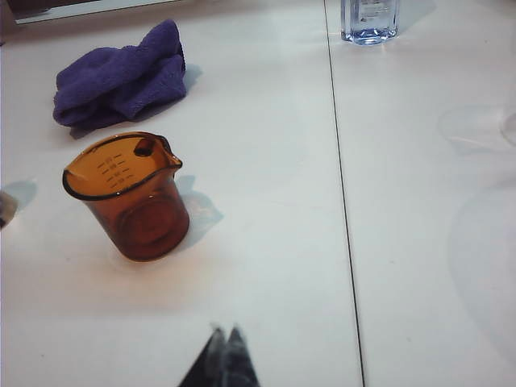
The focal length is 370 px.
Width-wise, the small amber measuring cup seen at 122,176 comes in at eighty millimetres.
